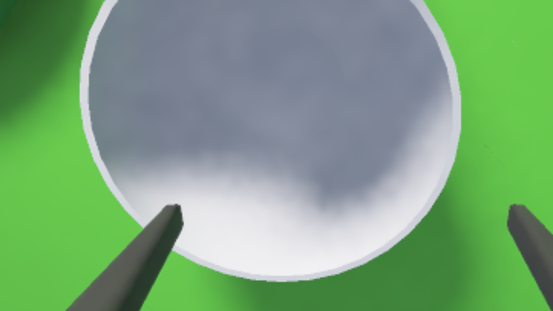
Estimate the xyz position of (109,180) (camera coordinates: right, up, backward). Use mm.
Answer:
(-64, -10, -211)

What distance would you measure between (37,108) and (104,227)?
7.1 centimetres

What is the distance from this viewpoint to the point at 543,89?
0.760 feet

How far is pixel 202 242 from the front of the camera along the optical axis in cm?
22.9

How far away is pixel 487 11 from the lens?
8.71 inches

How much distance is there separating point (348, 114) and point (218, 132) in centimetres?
6.3

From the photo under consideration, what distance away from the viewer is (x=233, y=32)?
0.771 ft

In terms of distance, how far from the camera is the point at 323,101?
0.244 metres

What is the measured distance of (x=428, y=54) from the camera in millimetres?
193

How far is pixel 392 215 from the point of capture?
217 mm

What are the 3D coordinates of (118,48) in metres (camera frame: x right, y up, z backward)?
(-0.059, 0.040, -0.205)

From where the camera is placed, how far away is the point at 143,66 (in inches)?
8.75
